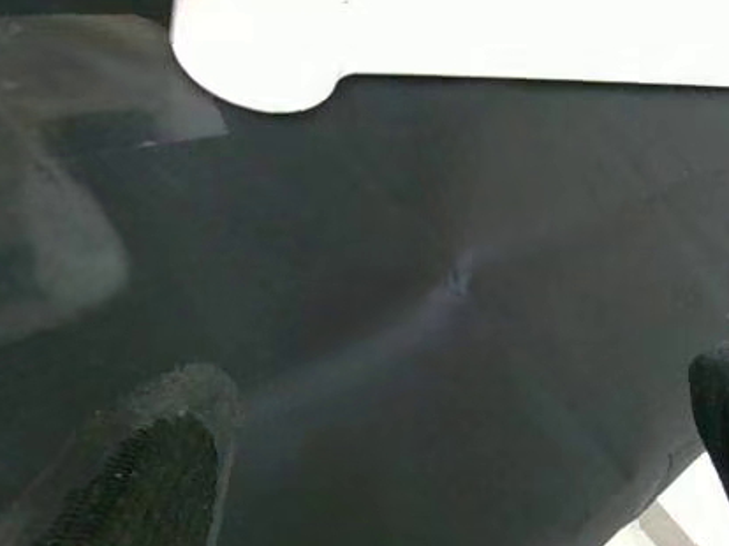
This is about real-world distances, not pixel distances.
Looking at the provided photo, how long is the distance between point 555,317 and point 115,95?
0.158 meters

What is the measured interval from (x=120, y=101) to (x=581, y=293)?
164mm

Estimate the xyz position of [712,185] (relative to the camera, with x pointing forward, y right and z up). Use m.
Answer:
(0.312, 0.156, 0.039)

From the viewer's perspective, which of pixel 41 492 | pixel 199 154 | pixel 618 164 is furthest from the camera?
pixel 618 164

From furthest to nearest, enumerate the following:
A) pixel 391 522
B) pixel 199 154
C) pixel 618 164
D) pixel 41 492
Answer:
pixel 618 164 > pixel 199 154 > pixel 391 522 > pixel 41 492

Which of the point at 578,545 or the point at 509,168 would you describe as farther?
the point at 509,168

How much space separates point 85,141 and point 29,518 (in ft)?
0.571

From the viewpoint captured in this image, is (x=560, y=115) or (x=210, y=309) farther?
(x=560, y=115)

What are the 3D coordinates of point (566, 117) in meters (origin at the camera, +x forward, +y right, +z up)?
(0.306, 0.087, 0.067)

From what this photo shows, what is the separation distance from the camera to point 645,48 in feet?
1.059

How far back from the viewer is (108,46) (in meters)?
0.247

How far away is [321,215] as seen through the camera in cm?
23.0

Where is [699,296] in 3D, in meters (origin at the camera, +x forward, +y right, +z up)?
(0.265, 0.128, -0.009)

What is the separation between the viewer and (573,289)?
245mm

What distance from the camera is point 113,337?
0.609 feet

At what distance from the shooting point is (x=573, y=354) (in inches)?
8.92

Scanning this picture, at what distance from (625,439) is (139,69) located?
0.641 feet

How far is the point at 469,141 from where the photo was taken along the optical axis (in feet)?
0.899

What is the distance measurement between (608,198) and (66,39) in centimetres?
20.3

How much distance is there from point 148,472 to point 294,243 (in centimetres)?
15.0

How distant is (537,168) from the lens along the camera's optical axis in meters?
0.278

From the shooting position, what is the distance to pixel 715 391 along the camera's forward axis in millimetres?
91
